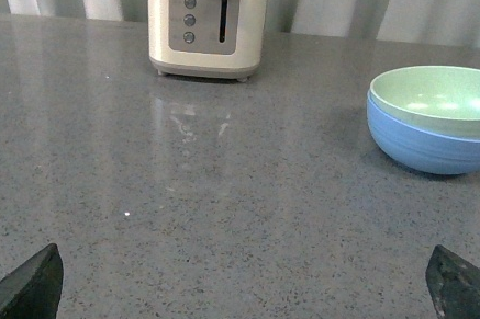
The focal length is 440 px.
Q: How far to the left or right of where the gripper is pointing is the blue bowl at column 423, row 150?
(A) right by 0.18 metres
(B) left by 0.18 metres
A: (A)
Q: How far to the left or right of where the gripper is pointing is the green bowl at column 465, row 102?
(A) left by 0.26 metres
(B) right by 0.26 metres
A: (B)
Q: Would moving the gripper 0.1 metres in its pointing direction leave it still before the blue bowl at column 423, row 150?
(A) No
(B) Yes
A: (B)
